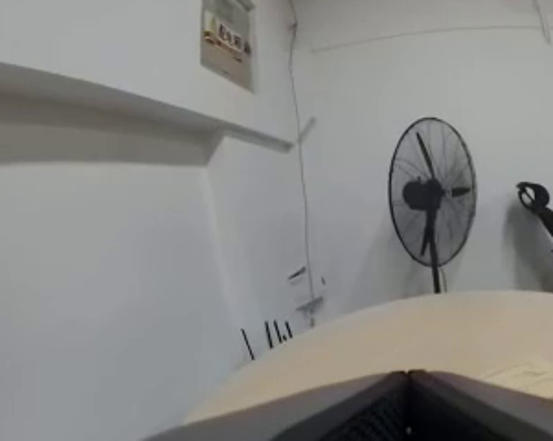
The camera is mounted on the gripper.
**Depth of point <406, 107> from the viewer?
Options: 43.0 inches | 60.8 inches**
60.8 inches

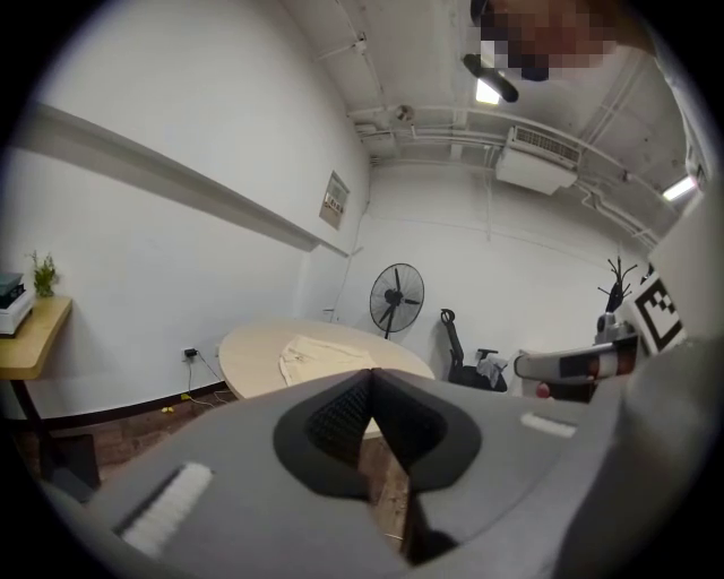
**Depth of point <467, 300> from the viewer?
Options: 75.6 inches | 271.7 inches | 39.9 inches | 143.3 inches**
75.6 inches

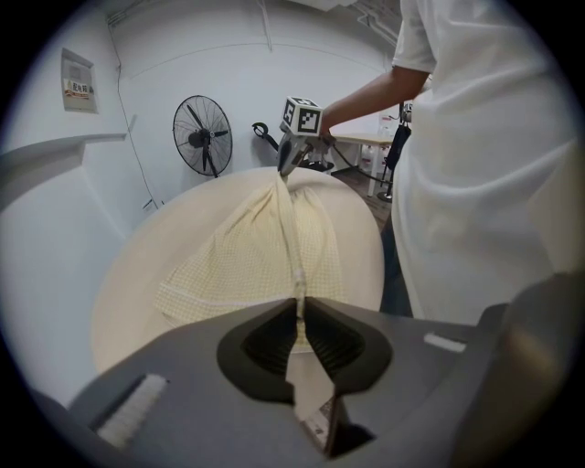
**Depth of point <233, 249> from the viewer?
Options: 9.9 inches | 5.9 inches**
9.9 inches

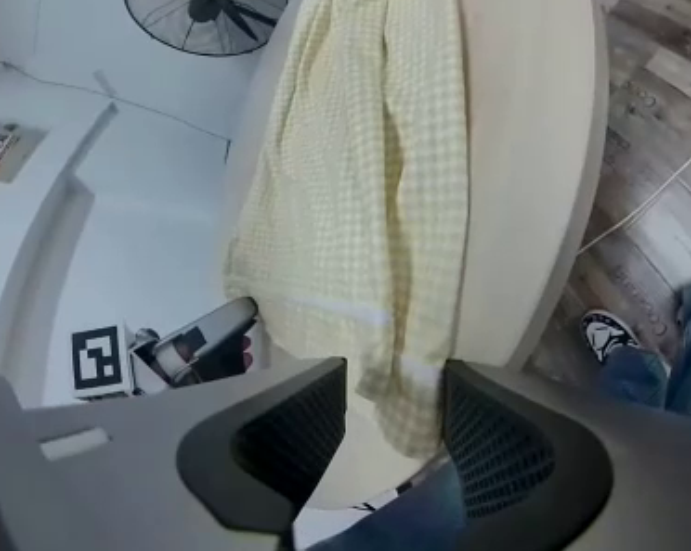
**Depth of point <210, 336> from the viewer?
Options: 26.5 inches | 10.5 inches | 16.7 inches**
10.5 inches

